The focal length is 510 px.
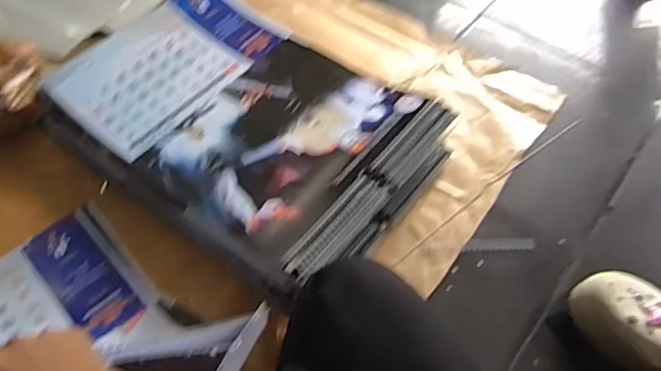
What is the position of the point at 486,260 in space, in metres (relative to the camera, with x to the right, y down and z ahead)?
(0.236, 0.114, 0.779)

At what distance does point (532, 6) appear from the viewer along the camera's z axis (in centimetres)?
126.0

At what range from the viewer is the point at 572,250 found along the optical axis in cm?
78.6

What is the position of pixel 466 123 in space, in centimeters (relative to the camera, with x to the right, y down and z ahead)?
(24.0, -10.9, 91.2)

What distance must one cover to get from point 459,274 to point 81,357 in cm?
54.0

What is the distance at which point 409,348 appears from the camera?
1.636 ft

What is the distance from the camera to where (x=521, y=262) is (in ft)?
2.549

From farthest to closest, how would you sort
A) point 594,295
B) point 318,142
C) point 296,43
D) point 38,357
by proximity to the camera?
point 296,43 → point 318,142 → point 594,295 → point 38,357

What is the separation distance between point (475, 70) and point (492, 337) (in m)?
0.527

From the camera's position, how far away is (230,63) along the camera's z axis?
90.6 cm

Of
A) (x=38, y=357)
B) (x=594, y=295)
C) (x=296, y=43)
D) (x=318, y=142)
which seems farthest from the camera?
(x=296, y=43)

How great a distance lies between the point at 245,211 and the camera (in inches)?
28.54

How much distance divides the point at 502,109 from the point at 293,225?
464 millimetres

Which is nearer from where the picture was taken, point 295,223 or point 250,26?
point 295,223

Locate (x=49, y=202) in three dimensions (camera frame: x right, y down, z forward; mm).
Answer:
(-482, 29, 852)

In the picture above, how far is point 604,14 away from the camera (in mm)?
1283

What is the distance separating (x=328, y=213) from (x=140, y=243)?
305 millimetres

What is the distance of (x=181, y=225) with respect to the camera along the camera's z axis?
2.450ft

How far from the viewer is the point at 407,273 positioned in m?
0.748

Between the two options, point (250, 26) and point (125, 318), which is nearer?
point (125, 318)

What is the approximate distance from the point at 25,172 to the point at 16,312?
273 millimetres

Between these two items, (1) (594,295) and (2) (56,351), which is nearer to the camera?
(2) (56,351)

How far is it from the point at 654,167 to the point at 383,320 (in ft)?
2.033
